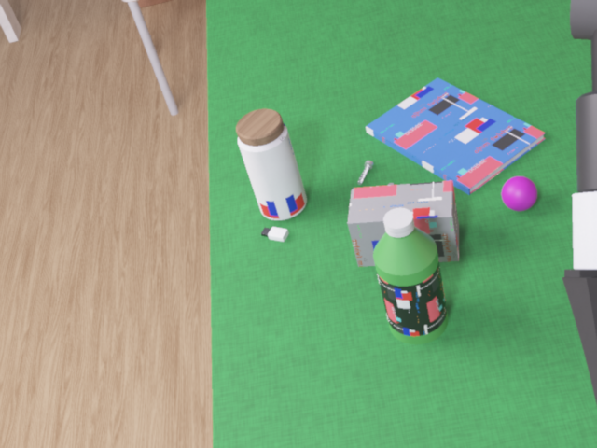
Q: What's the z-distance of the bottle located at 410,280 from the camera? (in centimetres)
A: 98.0 cm
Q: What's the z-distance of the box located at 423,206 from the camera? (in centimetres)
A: 109.7 cm
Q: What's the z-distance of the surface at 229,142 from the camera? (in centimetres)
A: 139.1 cm
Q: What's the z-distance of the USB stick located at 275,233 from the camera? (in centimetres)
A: 121.7 cm
